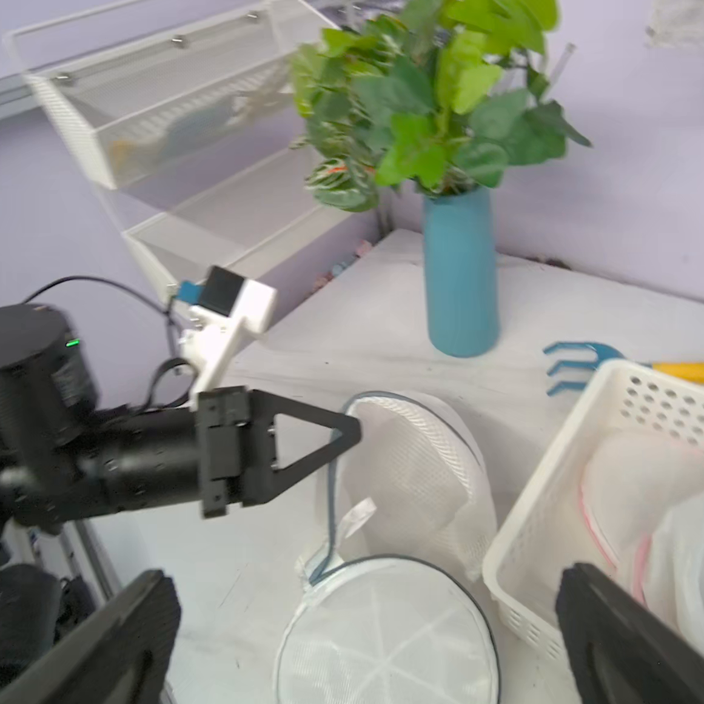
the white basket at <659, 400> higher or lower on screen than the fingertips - Higher.
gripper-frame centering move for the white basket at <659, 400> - Right: 28.6 cm, down: 12.7 cm.
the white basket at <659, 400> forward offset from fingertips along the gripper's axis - 27.7 cm.
